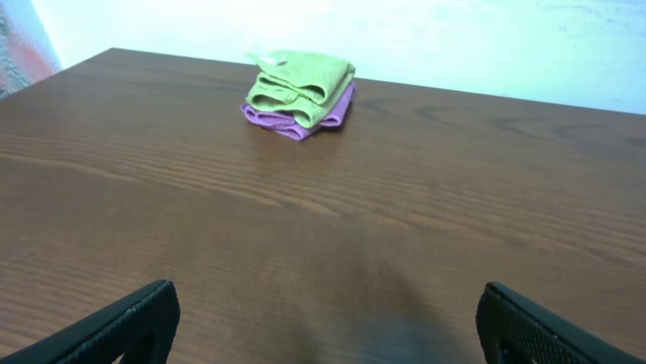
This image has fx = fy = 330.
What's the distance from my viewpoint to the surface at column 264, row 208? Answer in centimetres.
33.5 centimetres
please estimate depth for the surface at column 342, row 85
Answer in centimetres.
46.3 centimetres
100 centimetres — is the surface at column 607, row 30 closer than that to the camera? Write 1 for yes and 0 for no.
1
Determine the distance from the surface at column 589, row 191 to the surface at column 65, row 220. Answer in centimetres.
56.5 centimetres
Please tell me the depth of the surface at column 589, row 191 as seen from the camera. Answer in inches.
15.0 inches
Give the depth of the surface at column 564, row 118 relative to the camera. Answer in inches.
20.5 inches
